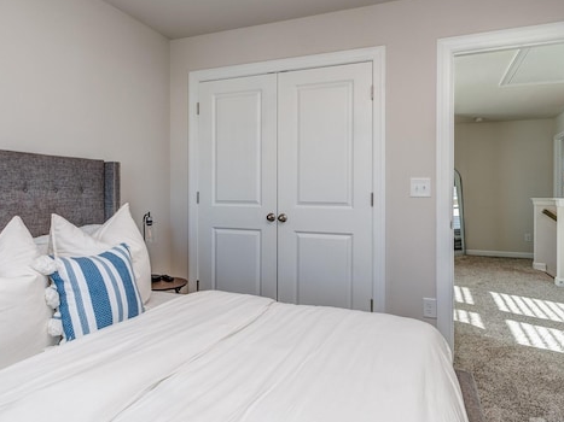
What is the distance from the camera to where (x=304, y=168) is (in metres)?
2.98

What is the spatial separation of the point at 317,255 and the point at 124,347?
1874 mm

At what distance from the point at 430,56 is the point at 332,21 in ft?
2.42

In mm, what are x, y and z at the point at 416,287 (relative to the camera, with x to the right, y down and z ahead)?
(898, 513, 2740)

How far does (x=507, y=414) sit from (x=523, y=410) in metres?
0.10

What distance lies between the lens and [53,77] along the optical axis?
2214 millimetres

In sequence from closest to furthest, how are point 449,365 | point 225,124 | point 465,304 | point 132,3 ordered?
point 449,365 < point 132,3 < point 225,124 < point 465,304

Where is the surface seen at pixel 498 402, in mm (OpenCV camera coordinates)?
(1134, 1004, 2177)

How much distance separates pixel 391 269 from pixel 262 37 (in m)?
1.98

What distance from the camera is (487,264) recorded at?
628 cm

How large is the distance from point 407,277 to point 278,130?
1.41 metres

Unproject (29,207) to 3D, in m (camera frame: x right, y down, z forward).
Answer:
(-1.25, -0.02, 1.93)

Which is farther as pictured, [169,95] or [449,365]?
[169,95]

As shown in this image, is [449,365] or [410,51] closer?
[449,365]

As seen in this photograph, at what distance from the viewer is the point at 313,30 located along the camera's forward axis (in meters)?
2.92

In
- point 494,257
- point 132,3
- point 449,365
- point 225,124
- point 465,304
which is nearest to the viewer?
point 449,365

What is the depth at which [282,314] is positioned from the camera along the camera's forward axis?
5.67 feet

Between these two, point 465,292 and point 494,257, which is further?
point 494,257

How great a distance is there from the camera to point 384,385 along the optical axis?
112 centimetres

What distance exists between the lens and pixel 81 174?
226 cm

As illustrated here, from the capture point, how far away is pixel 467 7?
2.56m

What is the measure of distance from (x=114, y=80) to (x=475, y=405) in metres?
2.82

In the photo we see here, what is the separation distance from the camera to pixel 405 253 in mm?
2756
